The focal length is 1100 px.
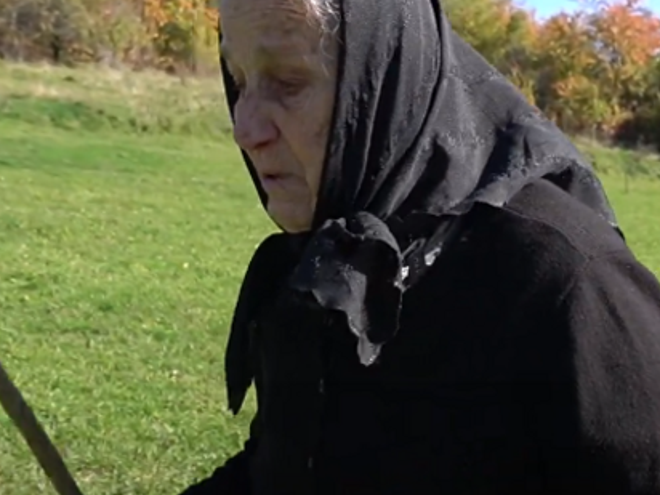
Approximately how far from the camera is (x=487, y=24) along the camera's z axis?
50764 millimetres

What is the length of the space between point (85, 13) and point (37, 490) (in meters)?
34.9

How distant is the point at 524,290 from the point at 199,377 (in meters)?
6.69

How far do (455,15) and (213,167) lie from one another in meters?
30.1

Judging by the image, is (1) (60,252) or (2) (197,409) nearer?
(2) (197,409)

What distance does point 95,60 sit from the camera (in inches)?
1500

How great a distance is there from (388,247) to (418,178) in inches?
4.8

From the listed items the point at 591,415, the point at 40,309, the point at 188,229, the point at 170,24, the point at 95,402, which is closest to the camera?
the point at 591,415

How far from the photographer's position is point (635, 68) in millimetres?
48111

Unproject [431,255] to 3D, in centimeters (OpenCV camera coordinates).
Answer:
(13, 1, 145)

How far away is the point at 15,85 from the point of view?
92.5ft

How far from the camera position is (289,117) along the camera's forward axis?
1563 mm

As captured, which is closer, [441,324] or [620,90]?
[441,324]

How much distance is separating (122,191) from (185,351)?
9.72 meters

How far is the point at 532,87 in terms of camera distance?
1818 inches

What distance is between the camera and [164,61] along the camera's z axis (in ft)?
131

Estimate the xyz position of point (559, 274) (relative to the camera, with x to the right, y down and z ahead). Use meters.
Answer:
(0.29, 0.03, 1.39)

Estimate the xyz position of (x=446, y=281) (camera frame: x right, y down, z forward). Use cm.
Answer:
(15, 4, 146)

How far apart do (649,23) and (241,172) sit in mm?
33624

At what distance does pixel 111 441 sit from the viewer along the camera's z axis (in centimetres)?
637

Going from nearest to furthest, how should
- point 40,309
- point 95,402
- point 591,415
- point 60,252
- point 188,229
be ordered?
point 591,415
point 95,402
point 40,309
point 60,252
point 188,229

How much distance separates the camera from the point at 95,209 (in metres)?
15.7

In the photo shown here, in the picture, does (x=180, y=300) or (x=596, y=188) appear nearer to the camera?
(x=596, y=188)
